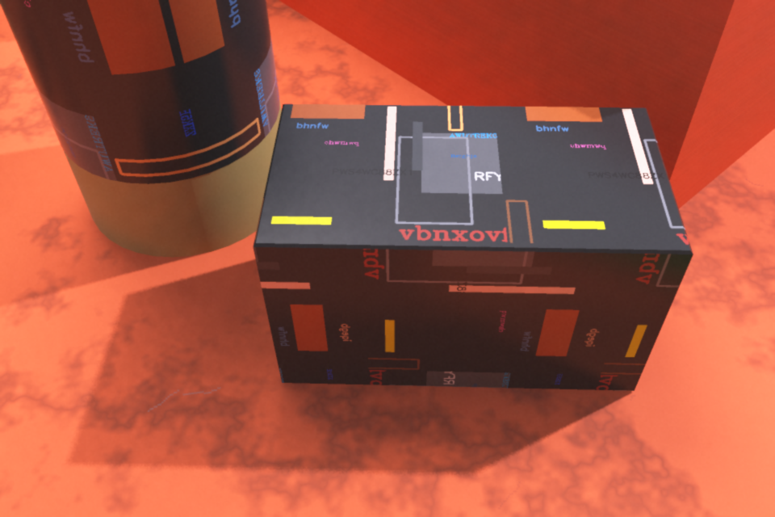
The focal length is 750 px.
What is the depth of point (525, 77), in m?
0.319
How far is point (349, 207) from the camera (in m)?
0.220
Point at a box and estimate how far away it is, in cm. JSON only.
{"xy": [467, 245], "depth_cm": 20.9}
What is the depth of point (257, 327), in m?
0.280
